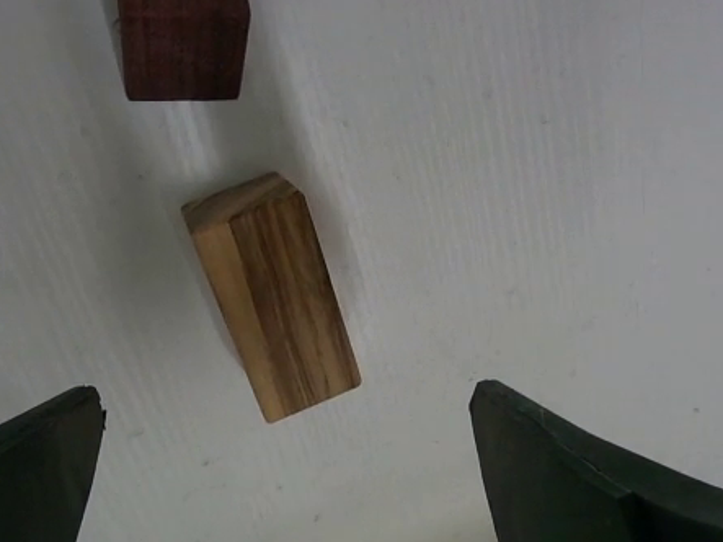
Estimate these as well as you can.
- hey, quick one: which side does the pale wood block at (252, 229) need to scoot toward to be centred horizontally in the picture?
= right
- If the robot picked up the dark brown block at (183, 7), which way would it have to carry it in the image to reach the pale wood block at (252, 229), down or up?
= down
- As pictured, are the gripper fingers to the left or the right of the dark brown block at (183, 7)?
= right
